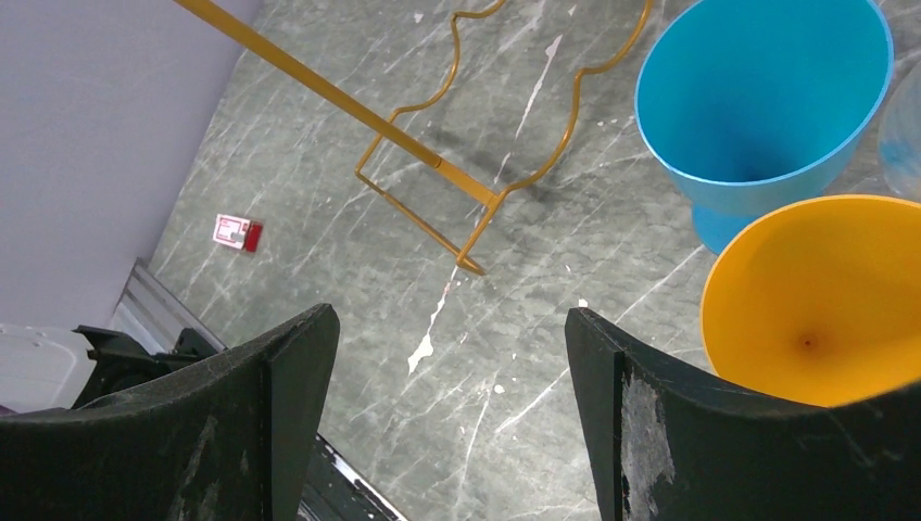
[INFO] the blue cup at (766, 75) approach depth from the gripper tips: 12 centimetres
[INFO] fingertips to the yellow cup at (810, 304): 18 centimetres
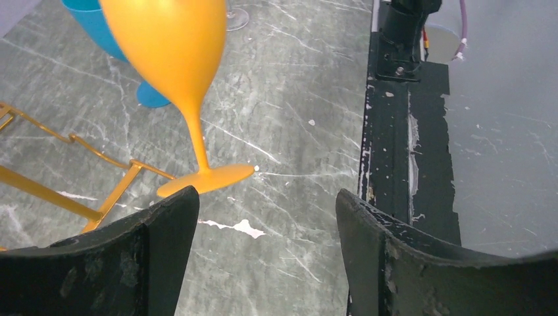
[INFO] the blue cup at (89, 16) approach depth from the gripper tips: 23 centimetres
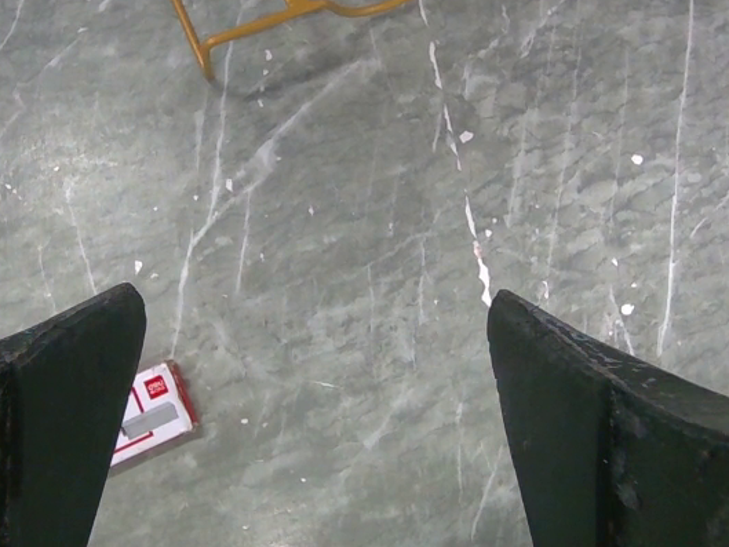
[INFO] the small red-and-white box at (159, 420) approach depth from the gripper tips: 3 centimetres
